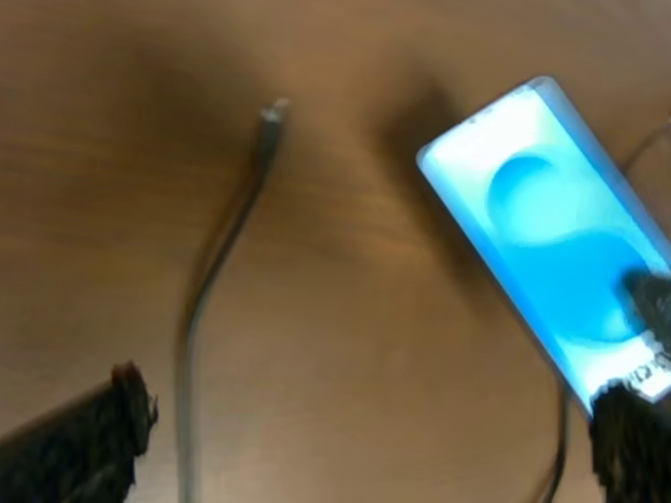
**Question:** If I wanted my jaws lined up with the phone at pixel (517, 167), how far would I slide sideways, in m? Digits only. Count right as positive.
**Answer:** 0.069

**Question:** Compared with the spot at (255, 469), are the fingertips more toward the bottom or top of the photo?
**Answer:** top

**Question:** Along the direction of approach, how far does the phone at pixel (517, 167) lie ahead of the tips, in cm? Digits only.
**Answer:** 14.3

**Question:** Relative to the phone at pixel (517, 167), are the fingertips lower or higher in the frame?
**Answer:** lower

